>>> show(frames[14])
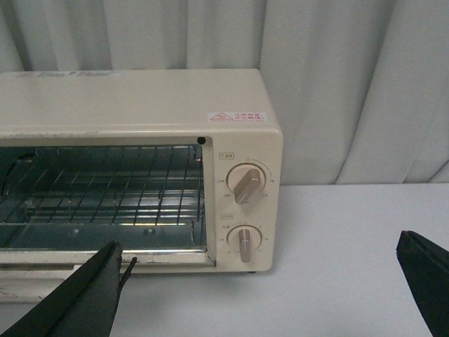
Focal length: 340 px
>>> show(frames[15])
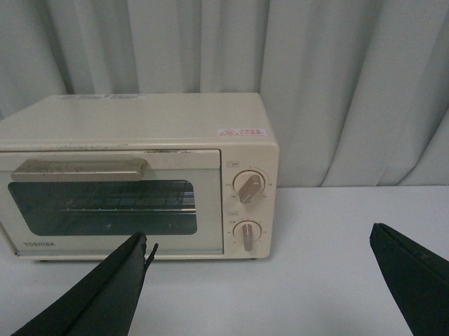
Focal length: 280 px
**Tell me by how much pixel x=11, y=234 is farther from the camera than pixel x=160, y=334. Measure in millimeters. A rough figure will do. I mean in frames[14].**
68

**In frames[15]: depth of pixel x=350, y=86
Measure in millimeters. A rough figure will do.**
462

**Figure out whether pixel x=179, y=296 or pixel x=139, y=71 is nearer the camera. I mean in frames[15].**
pixel x=179, y=296

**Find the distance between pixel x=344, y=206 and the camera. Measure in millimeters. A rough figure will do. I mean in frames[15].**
531

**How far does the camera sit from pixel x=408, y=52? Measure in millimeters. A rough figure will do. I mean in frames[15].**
397

